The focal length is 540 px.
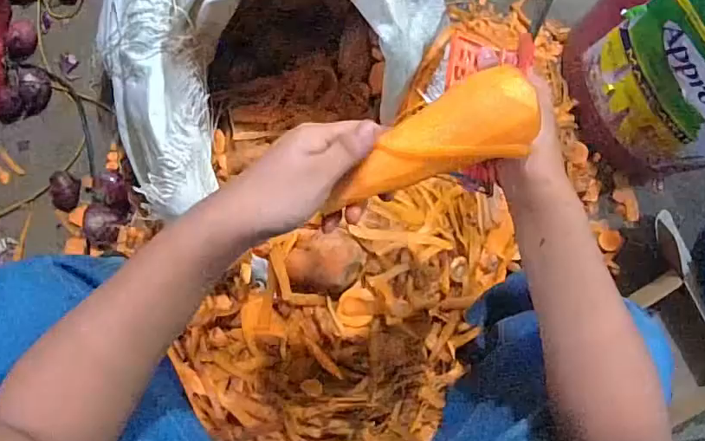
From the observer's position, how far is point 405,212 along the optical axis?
0.66m

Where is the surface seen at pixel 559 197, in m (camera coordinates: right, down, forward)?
(0.139, -0.015, 0.341)

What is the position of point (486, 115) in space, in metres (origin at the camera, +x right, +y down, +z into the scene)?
(0.082, -0.063, 0.314)

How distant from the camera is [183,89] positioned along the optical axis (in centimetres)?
65.2

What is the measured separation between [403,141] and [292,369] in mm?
404

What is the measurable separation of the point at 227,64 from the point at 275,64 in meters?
0.08

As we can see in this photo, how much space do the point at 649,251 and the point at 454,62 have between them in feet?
2.58

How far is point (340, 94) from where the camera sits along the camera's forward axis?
0.73 metres

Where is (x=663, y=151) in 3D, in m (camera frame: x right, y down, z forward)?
(0.535, -0.114, 0.800)

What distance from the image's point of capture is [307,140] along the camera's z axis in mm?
318

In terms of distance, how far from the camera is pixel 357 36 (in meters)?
0.74

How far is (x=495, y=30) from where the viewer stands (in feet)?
3.07

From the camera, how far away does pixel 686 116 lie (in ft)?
2.23

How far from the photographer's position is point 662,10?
62.6 centimetres

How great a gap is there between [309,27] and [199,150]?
0.843ft

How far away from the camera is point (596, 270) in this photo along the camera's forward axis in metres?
0.33
